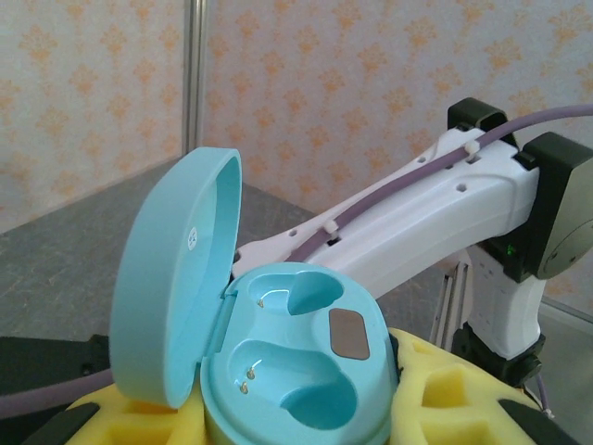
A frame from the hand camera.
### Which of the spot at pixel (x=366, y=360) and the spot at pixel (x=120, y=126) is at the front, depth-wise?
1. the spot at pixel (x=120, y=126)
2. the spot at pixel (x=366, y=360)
2.

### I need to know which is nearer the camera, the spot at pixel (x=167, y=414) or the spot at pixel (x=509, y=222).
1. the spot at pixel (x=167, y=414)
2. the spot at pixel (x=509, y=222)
1.

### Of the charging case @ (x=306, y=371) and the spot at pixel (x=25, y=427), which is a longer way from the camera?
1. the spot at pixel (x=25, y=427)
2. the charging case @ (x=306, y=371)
1.

